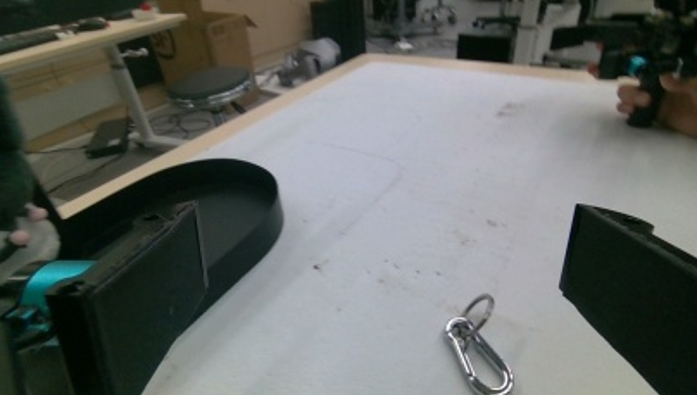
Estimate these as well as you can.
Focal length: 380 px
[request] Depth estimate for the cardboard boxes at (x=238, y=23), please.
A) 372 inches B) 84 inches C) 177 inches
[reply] B)
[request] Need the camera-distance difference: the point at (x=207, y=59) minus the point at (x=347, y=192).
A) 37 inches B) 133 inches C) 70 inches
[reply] C)
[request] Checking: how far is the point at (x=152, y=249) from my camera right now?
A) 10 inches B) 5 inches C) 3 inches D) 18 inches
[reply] C)
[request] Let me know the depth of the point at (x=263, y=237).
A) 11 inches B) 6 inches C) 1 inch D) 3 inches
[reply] A)
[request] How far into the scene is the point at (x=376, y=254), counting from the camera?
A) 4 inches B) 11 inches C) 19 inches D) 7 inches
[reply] B)
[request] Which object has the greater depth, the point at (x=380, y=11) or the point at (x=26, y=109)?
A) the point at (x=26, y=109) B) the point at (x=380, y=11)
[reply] B)
